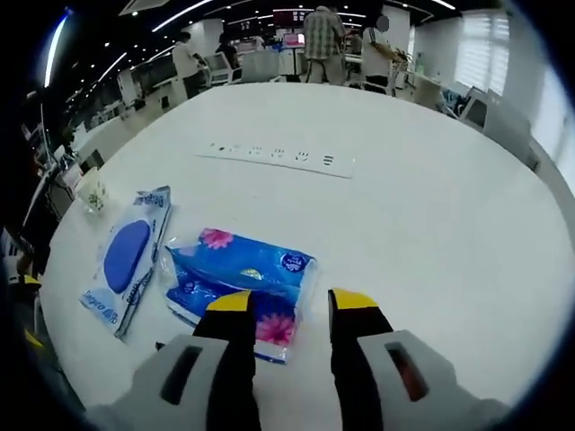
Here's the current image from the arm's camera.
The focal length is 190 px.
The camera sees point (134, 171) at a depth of 12.4 in.
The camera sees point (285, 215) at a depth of 8.6 in.
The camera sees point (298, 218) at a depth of 8.5 in.
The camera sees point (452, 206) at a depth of 8.5 in.
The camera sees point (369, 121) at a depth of 15.6 in.
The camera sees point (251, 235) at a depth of 7.9 in.
